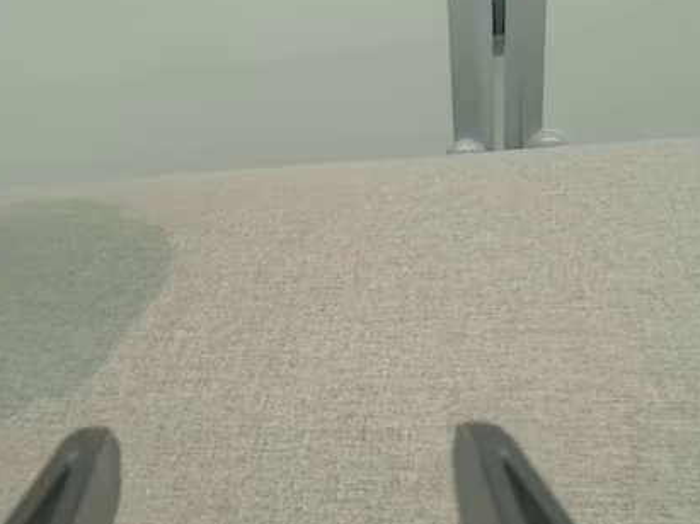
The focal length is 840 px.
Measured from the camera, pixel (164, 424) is 28.7 cm away.
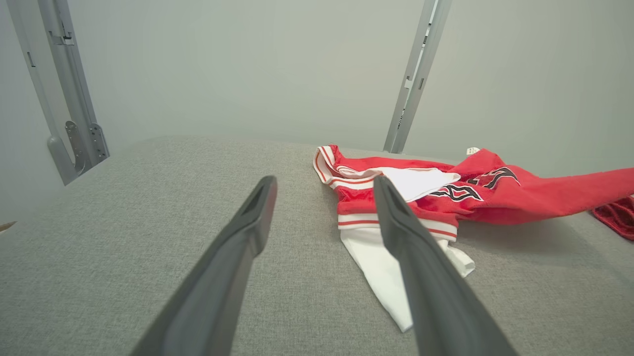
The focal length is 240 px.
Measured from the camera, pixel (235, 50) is 69.1 cm away.
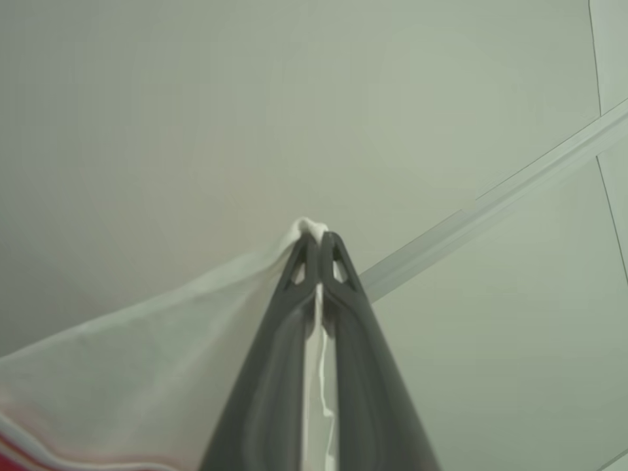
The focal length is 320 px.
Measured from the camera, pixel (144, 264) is 44.8 cm away.
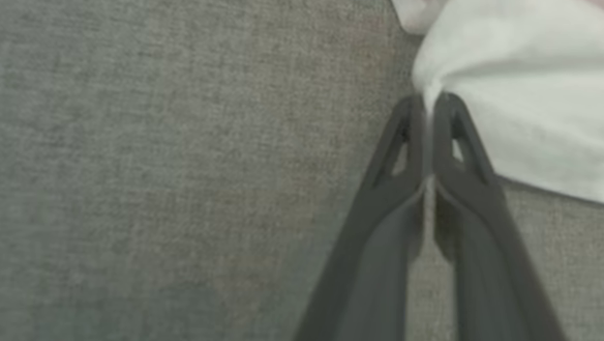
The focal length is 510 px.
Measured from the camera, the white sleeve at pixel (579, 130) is 12.0 cm away.
